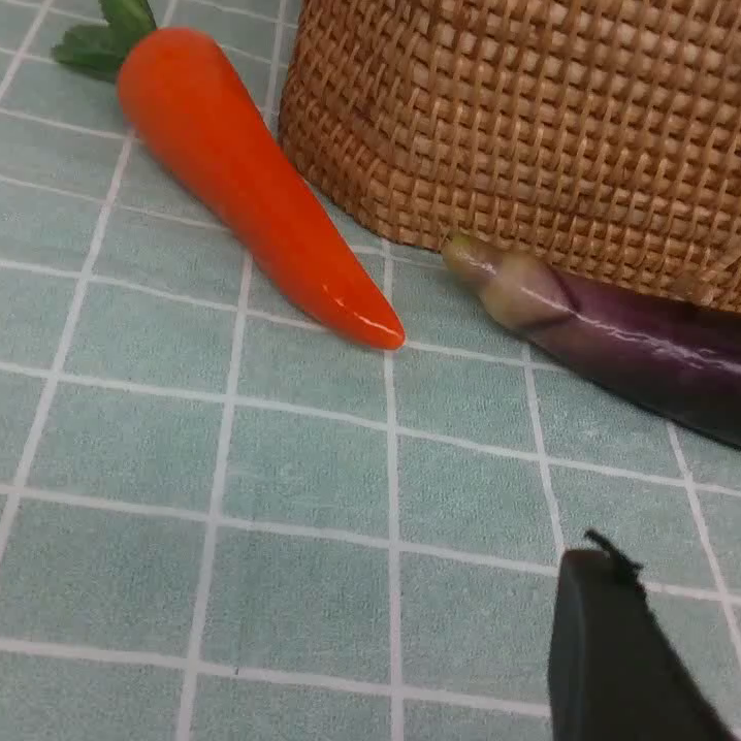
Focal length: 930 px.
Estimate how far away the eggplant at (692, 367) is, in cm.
30.5
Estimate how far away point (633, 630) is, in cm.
9.6
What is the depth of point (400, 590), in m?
0.248
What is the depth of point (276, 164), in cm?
32.6
